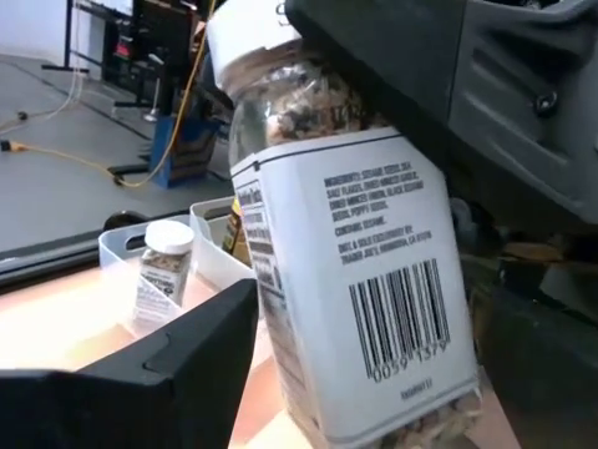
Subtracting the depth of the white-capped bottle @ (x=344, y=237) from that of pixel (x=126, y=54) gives 103.9 in.
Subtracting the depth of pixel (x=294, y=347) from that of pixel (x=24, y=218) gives 87.5 in.
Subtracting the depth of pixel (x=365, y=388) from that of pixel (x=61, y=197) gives 100.7 in.
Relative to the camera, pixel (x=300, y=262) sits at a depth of 3.0 in.
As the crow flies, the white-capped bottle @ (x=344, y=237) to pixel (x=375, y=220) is 0.3 in.
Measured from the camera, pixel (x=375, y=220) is 3.1 in away.
